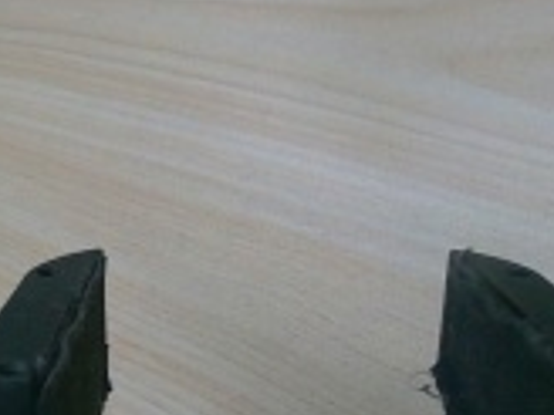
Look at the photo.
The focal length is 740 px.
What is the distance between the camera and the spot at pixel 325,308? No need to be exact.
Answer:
159mm
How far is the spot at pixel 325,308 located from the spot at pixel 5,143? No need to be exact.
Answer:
121mm
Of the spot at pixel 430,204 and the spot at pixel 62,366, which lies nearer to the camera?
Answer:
the spot at pixel 62,366
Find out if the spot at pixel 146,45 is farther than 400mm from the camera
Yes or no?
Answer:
no
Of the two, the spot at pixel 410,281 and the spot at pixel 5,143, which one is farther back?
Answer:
the spot at pixel 5,143
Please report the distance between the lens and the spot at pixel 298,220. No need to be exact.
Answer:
173mm
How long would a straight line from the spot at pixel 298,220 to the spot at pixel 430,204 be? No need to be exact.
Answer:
30mm
